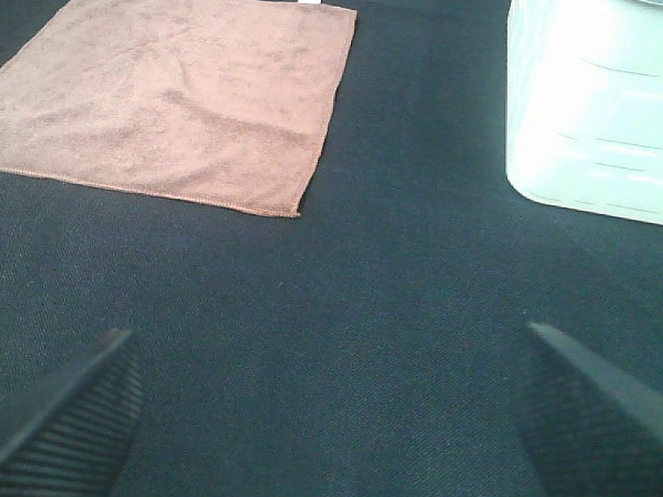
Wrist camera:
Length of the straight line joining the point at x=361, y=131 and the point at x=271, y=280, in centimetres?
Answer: It's about 18.3 cm.
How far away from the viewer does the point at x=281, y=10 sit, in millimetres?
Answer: Depth: 633 mm.
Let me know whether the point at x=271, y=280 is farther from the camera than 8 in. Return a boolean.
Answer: True
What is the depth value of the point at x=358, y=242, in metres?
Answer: Depth: 0.446 m.
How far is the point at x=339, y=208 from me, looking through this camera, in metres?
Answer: Approximately 0.465 m.
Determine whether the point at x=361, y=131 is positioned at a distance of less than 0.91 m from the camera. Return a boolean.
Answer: True
